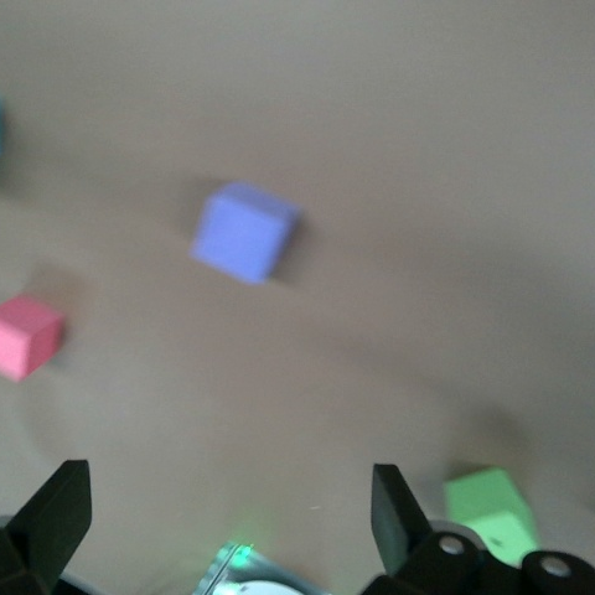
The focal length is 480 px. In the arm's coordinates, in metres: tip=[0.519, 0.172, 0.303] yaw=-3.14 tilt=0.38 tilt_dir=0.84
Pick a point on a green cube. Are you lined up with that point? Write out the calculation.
Green cube: pixel (490, 508)
Where the gripper would land: (337, 239)
Offset right in the image ~ 0.160 m
Offset up in the image ~ -0.234 m
Image right, in the arm's axes = (cos(yaw), sin(yaw)) = (cos(-3.14), sin(-3.14)) = (-1.000, -0.002)
Image up, in the arm's axes = (-sin(yaw), cos(yaw)) = (0.002, -1.000)
Move = offset right * image right + offset up * image up = 0.160 * (-1.000, -0.002) + (-0.234) * (0.002, -1.000) = (-0.160, 0.234) m
New position = tip + move = (0.519, 0.172) + (-0.160, 0.234) = (0.359, 0.406) m
Length of the move = sqrt((-0.160)**2 + 0.234**2) = 0.283 m
Lined up (within 0.02 m)? 0.283 >= 0.02, so no
